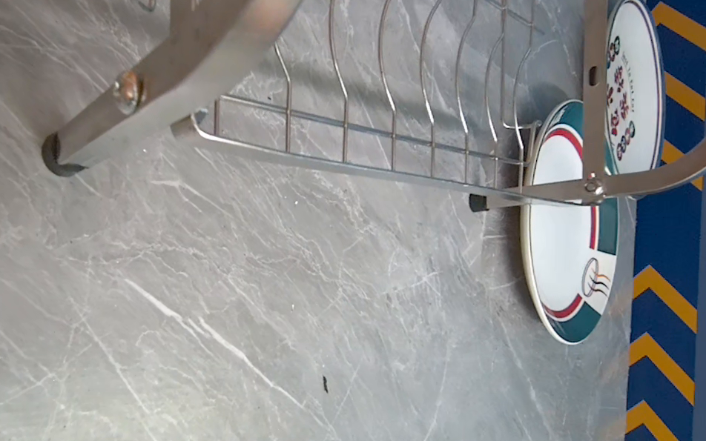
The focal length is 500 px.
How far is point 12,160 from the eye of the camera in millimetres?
161

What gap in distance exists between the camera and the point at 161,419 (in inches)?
7.99

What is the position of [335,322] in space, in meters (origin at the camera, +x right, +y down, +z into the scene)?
(-0.013, 0.056, 0.291)

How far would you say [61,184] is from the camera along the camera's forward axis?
174 millimetres

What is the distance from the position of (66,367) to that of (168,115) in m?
0.12

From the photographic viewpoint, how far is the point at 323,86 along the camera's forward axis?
288 millimetres

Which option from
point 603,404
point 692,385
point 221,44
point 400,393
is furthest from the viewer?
point 692,385

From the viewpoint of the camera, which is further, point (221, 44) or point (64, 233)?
point (64, 233)

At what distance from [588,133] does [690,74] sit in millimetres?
509

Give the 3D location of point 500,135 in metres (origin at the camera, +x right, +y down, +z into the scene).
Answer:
(0.111, -0.062, 0.444)

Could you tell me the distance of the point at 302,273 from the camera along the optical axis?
271 millimetres

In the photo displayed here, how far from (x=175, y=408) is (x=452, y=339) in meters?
0.23

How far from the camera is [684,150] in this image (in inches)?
29.82

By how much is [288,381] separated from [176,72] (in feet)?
0.64

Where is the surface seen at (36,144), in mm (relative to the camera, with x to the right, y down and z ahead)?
(-118, -27, 168)

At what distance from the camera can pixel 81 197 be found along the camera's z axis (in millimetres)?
180

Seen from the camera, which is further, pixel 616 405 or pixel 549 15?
pixel 616 405

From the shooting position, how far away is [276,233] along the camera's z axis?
25.8 cm

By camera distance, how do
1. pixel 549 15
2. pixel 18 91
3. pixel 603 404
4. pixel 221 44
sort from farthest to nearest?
pixel 603 404 > pixel 549 15 > pixel 18 91 > pixel 221 44

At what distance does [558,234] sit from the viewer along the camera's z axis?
518 millimetres

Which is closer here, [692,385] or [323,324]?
[323,324]

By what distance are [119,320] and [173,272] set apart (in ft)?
0.10

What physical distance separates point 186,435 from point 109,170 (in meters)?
0.12
